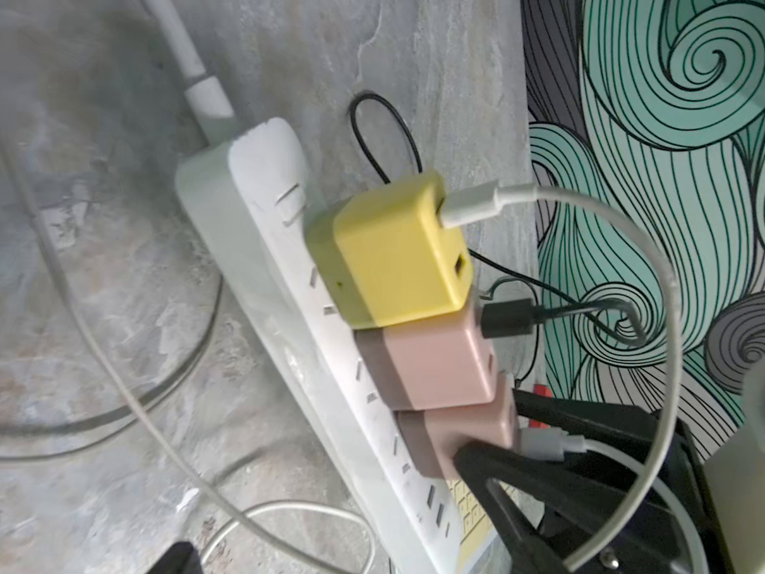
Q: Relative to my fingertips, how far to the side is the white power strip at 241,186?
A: Probably 34 millimeters left.
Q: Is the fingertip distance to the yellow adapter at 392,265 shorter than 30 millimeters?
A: No.
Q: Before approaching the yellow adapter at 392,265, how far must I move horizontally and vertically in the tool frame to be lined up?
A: It's 13 millimeters right and 39 millimeters up in the gripper's frame.
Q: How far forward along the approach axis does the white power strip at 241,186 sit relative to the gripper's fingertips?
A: I'd say 69 millimeters.
